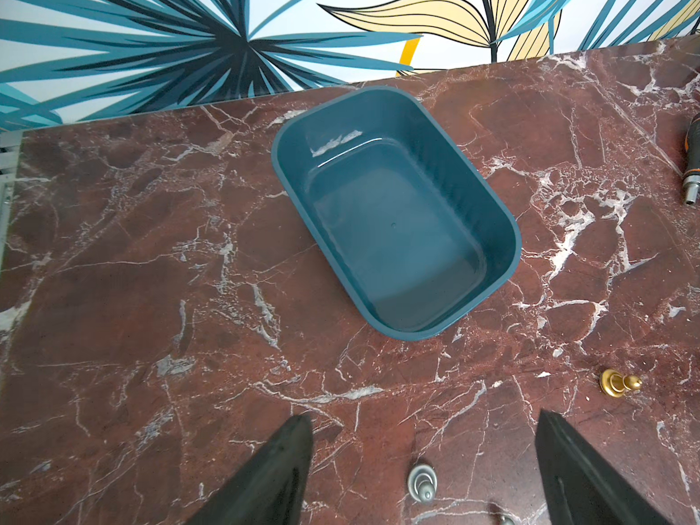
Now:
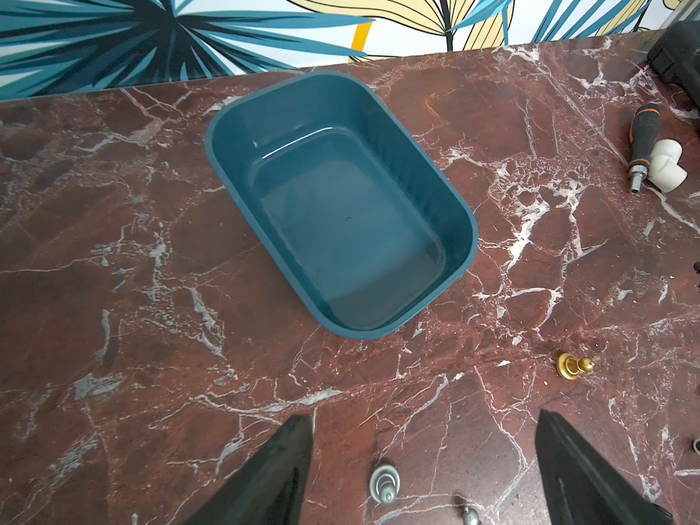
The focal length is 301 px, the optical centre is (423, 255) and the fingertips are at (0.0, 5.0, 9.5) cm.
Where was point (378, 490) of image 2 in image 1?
[417, 488]
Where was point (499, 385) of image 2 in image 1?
[538, 397]
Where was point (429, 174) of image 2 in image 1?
[472, 183]
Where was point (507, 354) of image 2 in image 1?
[547, 366]
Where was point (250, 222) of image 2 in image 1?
[308, 224]
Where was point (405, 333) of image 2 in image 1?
[445, 337]
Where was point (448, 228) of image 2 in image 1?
[489, 237]
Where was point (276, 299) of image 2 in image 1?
[326, 297]
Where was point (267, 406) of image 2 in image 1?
[315, 397]
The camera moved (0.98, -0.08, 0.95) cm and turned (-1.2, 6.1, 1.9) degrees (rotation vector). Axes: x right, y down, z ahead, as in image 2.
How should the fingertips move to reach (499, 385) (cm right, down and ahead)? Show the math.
Same point in image 1: (538, 397)
Lens distortion: small
With the camera's turn undone = (538, 397) rotated by (1.2, -6.1, -1.9) degrees = (506, 381)
Shift in x = 506 - 499 = 7 px, too small to triangulate
Depth by eye ≈ 29.8 cm
Right of the camera ≈ 7.5 cm
Down from the camera ≈ 12.1 cm
Offset = (right, down, depth) - fingertips = (7.5, 12.1, 29.8) - (0.0, 5.0, 9.5) = (7.5, 7.1, 20.3) cm
Between the fingers? no
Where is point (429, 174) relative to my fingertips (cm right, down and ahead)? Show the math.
Same point in image 1: (472, 183)
Lens distortion: small
With the camera's turn undone = (472, 183) rotated by (1.2, -6.1, -1.9) degrees = (437, 176)
Shift in x = 437 - 429 = 8 px, too small to triangulate
Depth by eye ≈ 30.1 cm
Right of the camera ≈ 0.6 cm
Down from the camera ≈ -7.6 cm
Offset = (right, down, depth) - fingertips = (0.6, -7.6, 30.1) - (0.0, 5.0, 9.5) = (0.6, -12.6, 20.6) cm
Between the fingers? no
